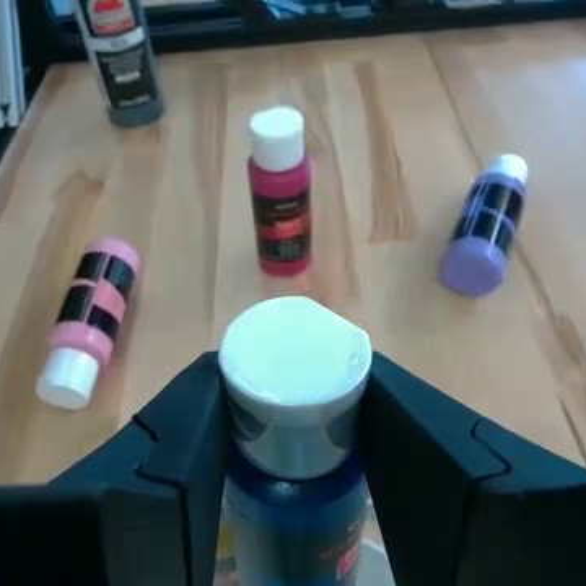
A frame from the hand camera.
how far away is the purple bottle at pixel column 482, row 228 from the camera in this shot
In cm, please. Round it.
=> 29 cm
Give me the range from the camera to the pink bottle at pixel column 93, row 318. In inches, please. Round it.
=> 11 in
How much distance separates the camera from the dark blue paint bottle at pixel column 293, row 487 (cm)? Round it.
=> 10 cm
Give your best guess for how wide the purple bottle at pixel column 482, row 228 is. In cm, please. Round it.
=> 3 cm
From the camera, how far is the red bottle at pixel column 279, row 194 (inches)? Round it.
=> 11 in
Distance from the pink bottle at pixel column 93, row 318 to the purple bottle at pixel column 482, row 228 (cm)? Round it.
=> 22 cm
